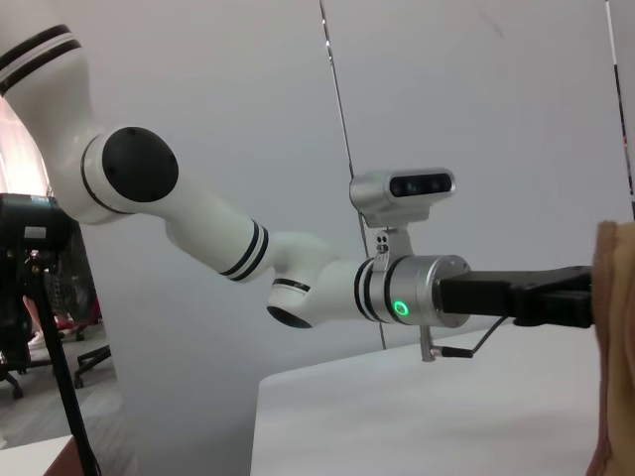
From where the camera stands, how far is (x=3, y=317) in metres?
3.427

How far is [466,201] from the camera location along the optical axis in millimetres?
875

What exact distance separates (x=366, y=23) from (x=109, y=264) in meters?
0.487

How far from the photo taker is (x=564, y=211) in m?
0.888

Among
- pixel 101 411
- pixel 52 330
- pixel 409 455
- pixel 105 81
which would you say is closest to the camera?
pixel 409 455

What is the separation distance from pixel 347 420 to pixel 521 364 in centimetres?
23.1

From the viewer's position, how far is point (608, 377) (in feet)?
1.103

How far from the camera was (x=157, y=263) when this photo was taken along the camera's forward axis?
2.762 ft

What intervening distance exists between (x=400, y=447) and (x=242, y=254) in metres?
0.241

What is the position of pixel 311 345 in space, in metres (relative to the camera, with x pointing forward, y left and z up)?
(0.874, 0.019, -0.154)

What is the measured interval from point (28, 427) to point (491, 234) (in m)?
2.650

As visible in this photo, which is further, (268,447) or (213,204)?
(268,447)

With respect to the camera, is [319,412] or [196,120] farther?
[196,120]

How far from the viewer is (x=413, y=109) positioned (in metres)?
0.851

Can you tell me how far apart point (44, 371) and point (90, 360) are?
1.250 ft

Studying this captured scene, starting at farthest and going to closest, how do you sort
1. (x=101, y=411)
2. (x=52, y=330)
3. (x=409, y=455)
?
(x=101, y=411) → (x=52, y=330) → (x=409, y=455)

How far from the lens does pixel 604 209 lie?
892mm

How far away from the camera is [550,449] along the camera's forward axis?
0.534m

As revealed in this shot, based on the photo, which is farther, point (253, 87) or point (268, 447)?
point (253, 87)

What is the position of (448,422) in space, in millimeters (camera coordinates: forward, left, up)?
(618, -127, -188)

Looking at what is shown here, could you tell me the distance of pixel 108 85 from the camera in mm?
817

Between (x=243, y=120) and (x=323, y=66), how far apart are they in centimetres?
13.4

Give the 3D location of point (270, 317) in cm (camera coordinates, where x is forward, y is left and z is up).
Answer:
(86.4, 7.8, -11.3)
